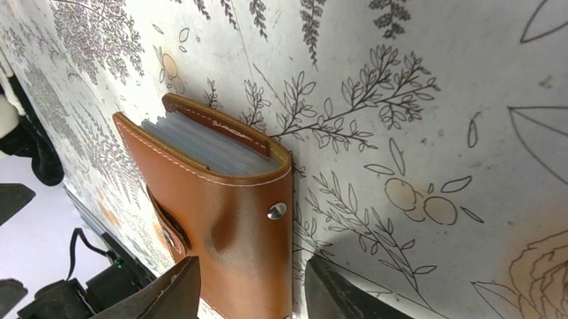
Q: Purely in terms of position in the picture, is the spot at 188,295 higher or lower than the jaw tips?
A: Lower.
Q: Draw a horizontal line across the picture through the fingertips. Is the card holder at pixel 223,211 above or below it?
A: Above.
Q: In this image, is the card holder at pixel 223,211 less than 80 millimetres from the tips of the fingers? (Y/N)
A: Y.
